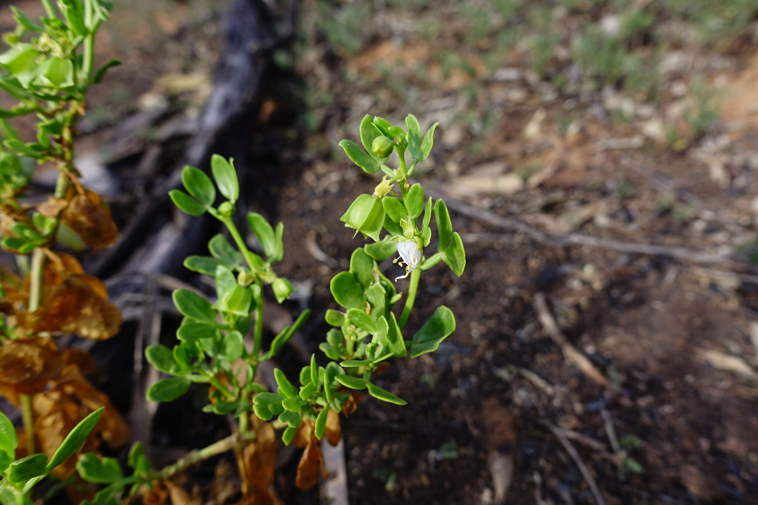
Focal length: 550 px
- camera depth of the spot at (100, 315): 204 millimetres
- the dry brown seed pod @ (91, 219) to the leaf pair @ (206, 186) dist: 48 millimetres
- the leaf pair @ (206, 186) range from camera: 192 millimetres
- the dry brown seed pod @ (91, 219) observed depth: 201 millimetres
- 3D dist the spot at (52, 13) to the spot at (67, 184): 63 millimetres
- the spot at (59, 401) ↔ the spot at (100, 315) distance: 38 millimetres
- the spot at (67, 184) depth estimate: 204 millimetres
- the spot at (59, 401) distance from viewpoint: 208 millimetres
